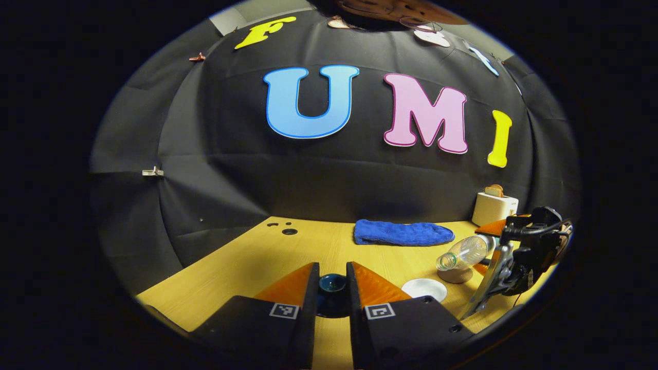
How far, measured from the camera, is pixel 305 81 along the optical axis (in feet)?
1.43

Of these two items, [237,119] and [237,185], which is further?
[237,185]

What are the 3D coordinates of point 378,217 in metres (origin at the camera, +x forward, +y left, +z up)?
(0.600, -0.187, -0.129)

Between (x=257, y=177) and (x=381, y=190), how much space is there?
1.500 ft

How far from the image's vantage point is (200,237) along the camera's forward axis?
507 mm

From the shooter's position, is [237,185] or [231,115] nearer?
[231,115]

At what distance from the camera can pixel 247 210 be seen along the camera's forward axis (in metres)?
0.64

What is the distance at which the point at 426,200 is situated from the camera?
54.4 cm

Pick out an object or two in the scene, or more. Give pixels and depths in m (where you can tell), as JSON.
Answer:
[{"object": "lid", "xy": [332, 283], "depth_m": 0.116}, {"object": "open cup", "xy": [424, 289], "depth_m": 0.223}, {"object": "coaster", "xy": [454, 276]}]

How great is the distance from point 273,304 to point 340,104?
0.55 meters

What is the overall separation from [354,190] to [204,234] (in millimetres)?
663

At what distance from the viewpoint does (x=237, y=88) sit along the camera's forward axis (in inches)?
17.13

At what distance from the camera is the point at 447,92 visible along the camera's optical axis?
0.39 m

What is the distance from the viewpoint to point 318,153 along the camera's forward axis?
0.52 m

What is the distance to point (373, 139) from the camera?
0.49m

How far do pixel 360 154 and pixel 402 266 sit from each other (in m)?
0.40

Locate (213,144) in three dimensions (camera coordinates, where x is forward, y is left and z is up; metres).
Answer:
(0.508, 0.457, 0.196)

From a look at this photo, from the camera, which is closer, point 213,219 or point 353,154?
point 353,154
